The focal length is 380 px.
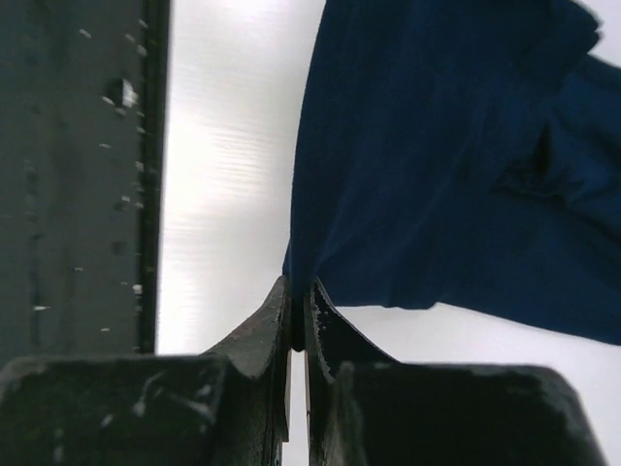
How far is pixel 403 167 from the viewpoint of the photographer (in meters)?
0.252

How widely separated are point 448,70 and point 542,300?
0.609ft

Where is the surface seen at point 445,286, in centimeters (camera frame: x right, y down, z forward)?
(9.9, 3.7, 27.6)

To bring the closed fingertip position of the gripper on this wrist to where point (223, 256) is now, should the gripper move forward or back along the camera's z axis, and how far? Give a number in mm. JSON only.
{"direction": "forward", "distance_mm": 102}

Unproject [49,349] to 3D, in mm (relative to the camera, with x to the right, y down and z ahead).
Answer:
(-163, 71, 235)

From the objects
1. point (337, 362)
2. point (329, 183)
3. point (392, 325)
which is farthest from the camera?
point (392, 325)

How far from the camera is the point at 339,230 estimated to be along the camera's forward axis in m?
0.228

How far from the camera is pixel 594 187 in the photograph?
0.280 metres

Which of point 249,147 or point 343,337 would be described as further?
point 249,147

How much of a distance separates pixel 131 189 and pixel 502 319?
0.921 ft

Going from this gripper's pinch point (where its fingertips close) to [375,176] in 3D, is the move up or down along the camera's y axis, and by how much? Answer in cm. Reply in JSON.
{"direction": "up", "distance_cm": 5.8}

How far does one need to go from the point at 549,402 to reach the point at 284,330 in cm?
6.7

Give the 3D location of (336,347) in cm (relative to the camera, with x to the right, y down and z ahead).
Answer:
(0.6, 2.4, 8.4)

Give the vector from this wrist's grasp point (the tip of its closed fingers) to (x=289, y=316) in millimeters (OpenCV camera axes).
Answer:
(-2, 3, -41)

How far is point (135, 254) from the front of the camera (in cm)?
24.1

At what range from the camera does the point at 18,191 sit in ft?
0.736

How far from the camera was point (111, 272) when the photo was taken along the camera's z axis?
0.783 feet

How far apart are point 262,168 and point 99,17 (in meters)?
0.130

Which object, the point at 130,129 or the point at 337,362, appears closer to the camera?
the point at 337,362

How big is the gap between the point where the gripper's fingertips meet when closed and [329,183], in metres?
0.084

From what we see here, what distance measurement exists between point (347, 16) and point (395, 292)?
7.01 inches

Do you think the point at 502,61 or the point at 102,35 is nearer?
the point at 102,35

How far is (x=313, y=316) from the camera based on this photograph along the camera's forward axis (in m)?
0.103

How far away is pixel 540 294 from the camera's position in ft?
0.947

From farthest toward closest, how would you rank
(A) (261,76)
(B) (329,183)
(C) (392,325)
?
(C) (392,325) → (A) (261,76) → (B) (329,183)

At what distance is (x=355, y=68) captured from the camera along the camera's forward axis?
22.5cm

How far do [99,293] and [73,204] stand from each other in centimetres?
5.8
